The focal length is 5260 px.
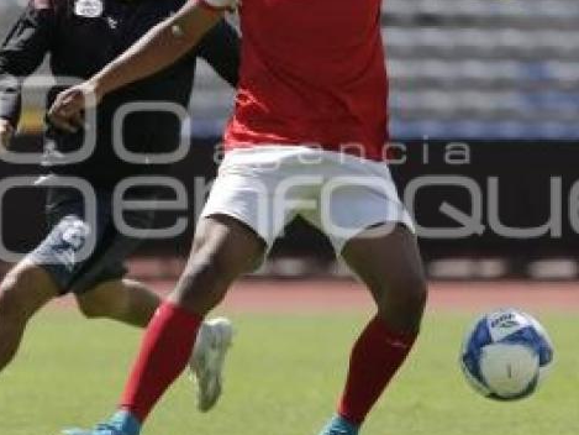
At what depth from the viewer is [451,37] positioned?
65.5 m

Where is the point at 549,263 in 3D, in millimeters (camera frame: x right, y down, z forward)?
(2609, 464, 52750)

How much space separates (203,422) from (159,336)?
689 cm

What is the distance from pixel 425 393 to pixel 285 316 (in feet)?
47.6

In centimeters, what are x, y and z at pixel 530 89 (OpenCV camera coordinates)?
(291, -154, 6358)

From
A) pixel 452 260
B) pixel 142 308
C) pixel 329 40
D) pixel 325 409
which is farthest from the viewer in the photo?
pixel 452 260

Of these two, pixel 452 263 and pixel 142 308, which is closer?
pixel 142 308

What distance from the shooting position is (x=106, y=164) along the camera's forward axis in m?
20.7

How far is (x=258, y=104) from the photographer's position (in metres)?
18.6

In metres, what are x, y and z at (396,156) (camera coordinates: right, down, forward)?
(1.03, -0.59, 50.66)

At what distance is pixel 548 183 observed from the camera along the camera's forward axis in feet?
173

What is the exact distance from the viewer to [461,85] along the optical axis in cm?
6370

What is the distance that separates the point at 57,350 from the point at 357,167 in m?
16.8

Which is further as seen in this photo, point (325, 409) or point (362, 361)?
point (325, 409)

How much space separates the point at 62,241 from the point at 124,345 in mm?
16325

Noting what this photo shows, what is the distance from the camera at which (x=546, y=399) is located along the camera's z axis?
27.5 metres

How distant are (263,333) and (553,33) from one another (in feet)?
89.2

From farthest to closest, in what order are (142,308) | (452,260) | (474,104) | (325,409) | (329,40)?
(474,104) → (452,260) → (325,409) → (142,308) → (329,40)

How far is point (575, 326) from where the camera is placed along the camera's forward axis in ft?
133

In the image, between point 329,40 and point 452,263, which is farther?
point 452,263

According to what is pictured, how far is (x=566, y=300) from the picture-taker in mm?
47251

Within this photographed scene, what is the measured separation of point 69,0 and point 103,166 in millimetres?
691

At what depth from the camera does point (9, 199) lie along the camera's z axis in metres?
51.2
